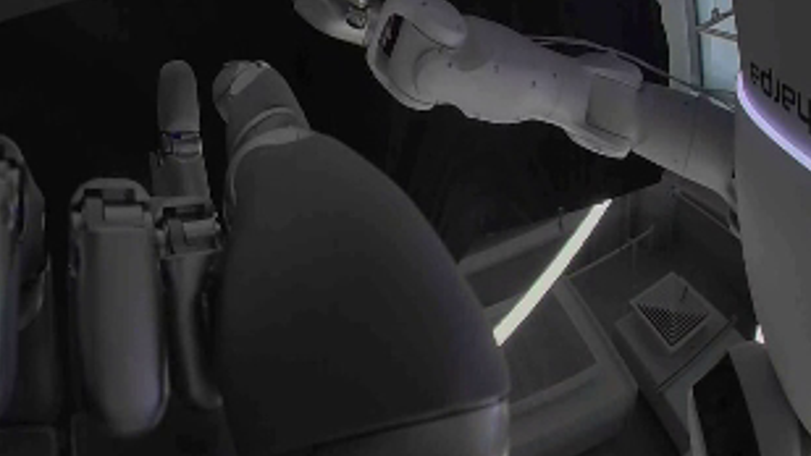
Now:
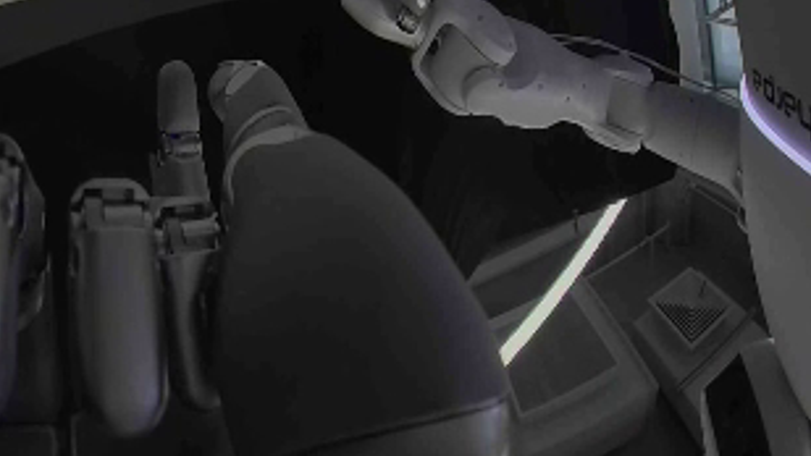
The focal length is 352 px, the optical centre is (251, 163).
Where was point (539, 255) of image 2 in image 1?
[522, 252]
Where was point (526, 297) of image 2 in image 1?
[508, 293]
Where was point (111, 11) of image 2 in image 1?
out of view
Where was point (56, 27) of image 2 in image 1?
out of view
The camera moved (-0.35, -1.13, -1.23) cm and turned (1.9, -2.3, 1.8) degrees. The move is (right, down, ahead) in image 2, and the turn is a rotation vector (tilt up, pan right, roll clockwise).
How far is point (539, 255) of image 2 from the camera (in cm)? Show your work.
Match in image 1: (522, 252)
Lens distortion: too large to triangulate
Estimated depth ~ 222.6 cm
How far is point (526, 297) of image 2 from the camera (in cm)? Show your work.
Match in image 1: (508, 293)
Lens distortion: too large to triangulate
Estimated depth ~ 205.3 cm
